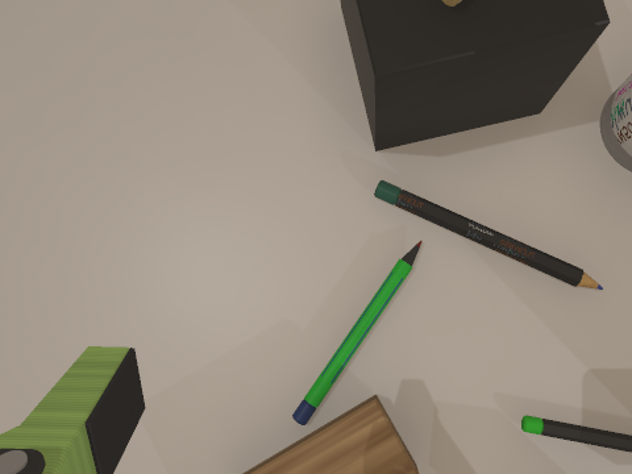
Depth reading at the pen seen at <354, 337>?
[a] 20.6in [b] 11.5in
b
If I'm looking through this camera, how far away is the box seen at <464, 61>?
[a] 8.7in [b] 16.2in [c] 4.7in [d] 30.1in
a
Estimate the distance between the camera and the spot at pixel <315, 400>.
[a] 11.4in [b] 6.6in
a
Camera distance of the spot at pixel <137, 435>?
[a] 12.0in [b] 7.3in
a
